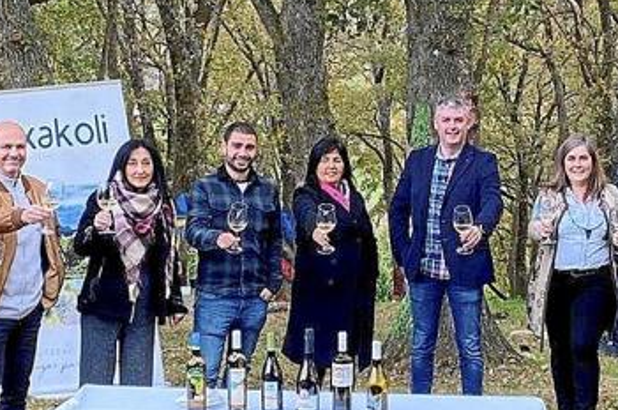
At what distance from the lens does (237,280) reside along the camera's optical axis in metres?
6.12

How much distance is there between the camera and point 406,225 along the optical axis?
6.35 meters

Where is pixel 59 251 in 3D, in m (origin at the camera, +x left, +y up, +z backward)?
(1.30, -0.25, -5.94)

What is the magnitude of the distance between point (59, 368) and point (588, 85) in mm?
14809

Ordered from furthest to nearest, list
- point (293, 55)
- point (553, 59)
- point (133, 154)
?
point (553, 59) > point (293, 55) > point (133, 154)

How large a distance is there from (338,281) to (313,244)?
268 mm

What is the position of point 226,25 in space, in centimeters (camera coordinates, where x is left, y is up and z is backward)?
(173, 379, -2404)

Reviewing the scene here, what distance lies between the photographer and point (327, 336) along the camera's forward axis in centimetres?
641

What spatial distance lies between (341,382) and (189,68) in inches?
514

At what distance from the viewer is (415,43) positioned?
8.82 m

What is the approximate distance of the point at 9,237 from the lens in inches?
224

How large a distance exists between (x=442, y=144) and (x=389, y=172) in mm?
19928

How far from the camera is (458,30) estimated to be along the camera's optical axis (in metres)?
8.71

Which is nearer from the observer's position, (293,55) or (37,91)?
(37,91)

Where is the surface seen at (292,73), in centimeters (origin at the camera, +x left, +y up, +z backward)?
(16, 131, -1127)

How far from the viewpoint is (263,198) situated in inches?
243

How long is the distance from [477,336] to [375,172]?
23.0 m

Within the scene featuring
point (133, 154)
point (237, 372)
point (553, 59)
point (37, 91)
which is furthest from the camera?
point (553, 59)

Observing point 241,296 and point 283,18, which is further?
point 283,18

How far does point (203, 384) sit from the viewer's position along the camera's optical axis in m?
4.28

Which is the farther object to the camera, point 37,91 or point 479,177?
point 37,91

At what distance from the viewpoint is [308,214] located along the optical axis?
20.3 feet

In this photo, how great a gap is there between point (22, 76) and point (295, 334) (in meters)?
3.75
